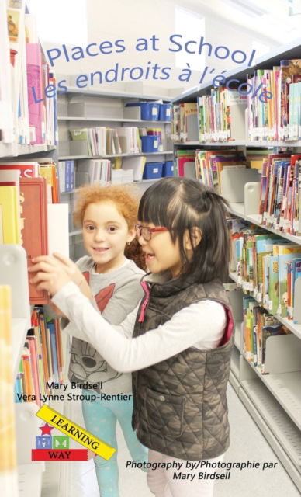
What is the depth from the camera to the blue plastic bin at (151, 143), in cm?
712.1
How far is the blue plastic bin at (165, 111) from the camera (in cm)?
738.7
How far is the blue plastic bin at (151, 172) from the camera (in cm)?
728.9
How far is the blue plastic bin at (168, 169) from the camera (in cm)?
766.8
